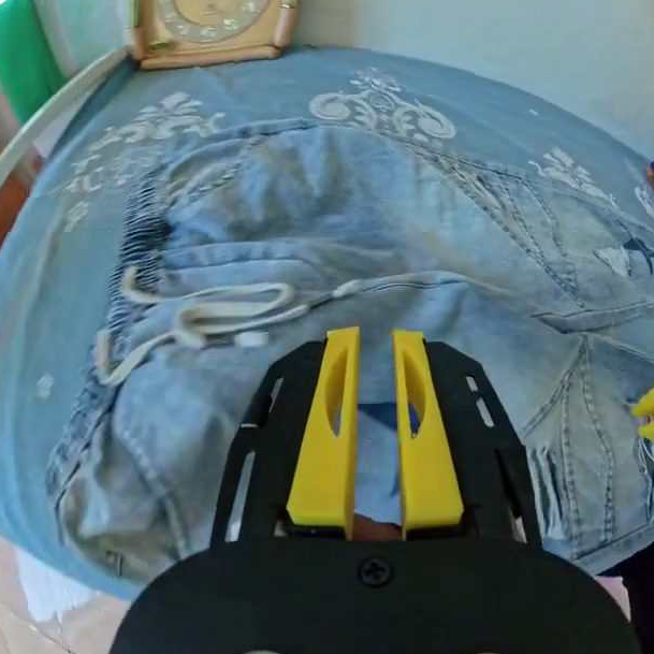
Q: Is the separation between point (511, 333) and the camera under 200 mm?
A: No
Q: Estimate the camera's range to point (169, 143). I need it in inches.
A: Estimated at 17.6 in.
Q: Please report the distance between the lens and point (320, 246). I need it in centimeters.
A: 32.6 cm, roughly.
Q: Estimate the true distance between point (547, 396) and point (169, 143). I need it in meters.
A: roughly 0.692 m
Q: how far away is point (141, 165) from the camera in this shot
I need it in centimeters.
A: 42.2 cm from the camera.
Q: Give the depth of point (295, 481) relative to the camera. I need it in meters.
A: 0.068 m or so.
